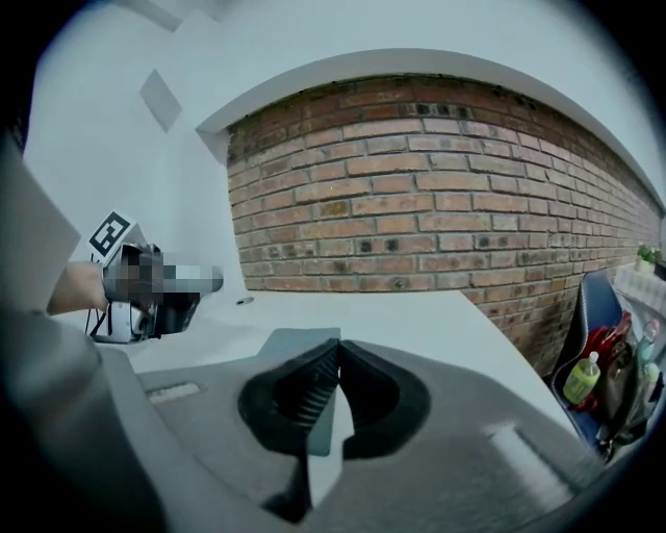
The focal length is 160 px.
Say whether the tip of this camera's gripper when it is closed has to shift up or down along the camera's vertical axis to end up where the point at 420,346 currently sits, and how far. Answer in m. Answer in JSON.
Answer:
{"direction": "down", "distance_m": 0.101}

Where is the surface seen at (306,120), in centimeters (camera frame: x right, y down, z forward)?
(-9.6, -47.4, 41.1)

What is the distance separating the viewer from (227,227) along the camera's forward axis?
1.805ft

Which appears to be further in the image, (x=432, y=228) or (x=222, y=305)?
(x=222, y=305)

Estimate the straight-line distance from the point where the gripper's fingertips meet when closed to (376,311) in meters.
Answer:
0.32

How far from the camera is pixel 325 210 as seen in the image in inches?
18.52

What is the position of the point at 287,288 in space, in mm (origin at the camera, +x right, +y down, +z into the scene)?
(-178, 94, 570)

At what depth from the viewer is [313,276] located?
0.53 m

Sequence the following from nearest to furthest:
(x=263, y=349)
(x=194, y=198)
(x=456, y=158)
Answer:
(x=263, y=349)
(x=456, y=158)
(x=194, y=198)

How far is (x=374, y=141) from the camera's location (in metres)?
0.39

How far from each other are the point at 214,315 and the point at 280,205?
42.1 centimetres

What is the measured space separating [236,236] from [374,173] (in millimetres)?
560

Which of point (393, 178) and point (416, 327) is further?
point (393, 178)

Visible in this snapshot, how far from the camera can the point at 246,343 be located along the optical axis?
300 mm

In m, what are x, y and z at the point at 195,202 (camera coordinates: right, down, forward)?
(-0.488, -0.213, 0.422)

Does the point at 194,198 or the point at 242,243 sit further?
the point at 242,243

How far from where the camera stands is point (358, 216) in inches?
17.81

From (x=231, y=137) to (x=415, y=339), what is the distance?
921mm

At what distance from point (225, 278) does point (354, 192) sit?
562 millimetres

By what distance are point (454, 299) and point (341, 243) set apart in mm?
371

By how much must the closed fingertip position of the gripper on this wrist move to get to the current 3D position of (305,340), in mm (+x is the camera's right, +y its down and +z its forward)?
(-56, 108, 200)

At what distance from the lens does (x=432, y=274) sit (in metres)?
0.43

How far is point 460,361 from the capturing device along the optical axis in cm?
19.8

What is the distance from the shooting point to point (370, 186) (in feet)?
1.39

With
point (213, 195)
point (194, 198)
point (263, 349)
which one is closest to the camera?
point (263, 349)

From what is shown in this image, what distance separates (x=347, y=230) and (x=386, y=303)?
242mm

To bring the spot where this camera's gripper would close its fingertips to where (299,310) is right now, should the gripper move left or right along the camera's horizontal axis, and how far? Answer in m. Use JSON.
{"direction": "left", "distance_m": 0.097}
